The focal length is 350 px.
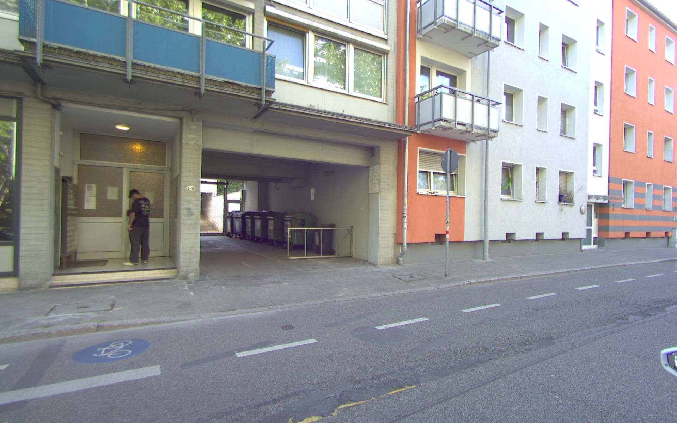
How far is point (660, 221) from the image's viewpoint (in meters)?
20.2

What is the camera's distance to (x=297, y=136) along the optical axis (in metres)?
9.35

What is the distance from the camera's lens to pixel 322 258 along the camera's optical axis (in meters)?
10.4

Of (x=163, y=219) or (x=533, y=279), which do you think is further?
(x=163, y=219)

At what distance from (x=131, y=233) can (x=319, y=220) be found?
6010 millimetres

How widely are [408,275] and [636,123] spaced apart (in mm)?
18139

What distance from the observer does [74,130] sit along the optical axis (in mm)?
8459

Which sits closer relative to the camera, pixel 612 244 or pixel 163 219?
pixel 163 219

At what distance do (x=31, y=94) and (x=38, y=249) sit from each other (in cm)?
263

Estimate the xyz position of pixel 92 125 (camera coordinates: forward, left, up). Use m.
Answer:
(8.34, 5.98, 2.05)

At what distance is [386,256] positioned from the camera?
33.5 feet

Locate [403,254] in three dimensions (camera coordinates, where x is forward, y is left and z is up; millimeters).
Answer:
(10512, -1896, -1172)

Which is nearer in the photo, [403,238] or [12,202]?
[12,202]

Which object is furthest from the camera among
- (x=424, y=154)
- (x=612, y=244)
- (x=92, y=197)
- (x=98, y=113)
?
(x=612, y=244)

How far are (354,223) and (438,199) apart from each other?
2.77 meters

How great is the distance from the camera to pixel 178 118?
7.62 metres

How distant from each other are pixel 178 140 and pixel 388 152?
220 inches

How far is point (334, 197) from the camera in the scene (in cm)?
1261

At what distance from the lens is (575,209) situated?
15319 millimetres

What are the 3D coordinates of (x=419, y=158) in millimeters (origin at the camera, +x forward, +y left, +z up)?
(11046, -2492, 1697)

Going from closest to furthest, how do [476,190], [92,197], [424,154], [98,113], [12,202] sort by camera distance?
1. [12,202]
2. [98,113]
3. [92,197]
4. [424,154]
5. [476,190]

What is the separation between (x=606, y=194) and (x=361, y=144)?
1271cm

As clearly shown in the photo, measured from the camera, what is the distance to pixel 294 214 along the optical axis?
43.2 ft
